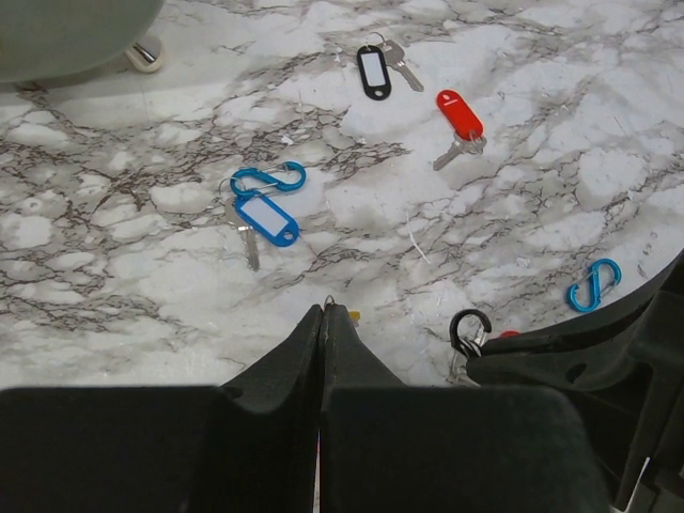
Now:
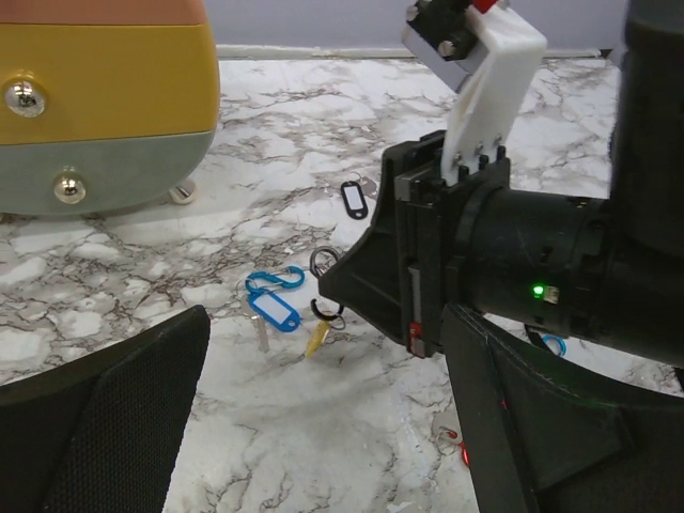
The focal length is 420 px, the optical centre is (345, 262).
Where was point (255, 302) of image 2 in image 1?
[244, 209]
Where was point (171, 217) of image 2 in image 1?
[134, 90]
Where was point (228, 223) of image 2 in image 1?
[208, 101]
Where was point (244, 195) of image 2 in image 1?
[229, 61]
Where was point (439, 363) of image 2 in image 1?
[467, 290]
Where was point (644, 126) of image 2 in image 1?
moved
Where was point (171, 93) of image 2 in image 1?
out of view
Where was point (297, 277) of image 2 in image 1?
[297, 176]
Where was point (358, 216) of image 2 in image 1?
[378, 95]
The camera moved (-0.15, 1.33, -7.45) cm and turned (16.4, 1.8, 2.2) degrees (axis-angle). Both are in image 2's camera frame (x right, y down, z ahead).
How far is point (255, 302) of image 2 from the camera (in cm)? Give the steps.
In image 1: (244, 209)
Lens distortion: small
With the camera's turn undone = (244, 209) rotated by (-16.4, -1.8, -2.2) degrees = (230, 334)
Parallax in y = 334 - 302 = 32 px
Pixels from centre = 334 - 262 = 72 px
Depth = (focal length × move down - pixels from centre × move ahead) / parallax = (420 × 1.33 - 72 × (-7.45)) / 32 = (558.6 - (-536.4)) / 32 = 1095 / 32 = 34.2 cm
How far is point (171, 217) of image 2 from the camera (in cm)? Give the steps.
In image 1: (134, 90)
Lens distortion: small
With the camera's turn undone = (134, 90) rotated by (-16.4, -1.8, -2.2) degrees = (128, 225)
Parallax in x = 128 - 171 = -43 px
Pixels from centre = 128 - 345 = -217 px
Depth = (focal length × move right - pixels from centre × move ahead) / parallax = (420 × (-0.15) - (-217) × (-7.45)) / (-43) = (-63 - 1616.65) / (-43) = -1679.65 / (-43) = 39.1 cm
